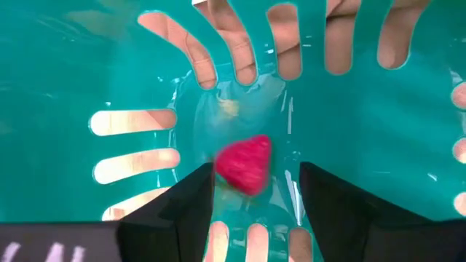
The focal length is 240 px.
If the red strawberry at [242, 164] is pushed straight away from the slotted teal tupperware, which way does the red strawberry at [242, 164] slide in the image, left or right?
Left.
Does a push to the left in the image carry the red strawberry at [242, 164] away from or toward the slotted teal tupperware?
Away from.
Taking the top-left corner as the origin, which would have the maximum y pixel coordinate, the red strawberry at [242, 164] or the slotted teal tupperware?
The red strawberry.
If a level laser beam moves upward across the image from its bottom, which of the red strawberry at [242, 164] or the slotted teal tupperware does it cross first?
The red strawberry.
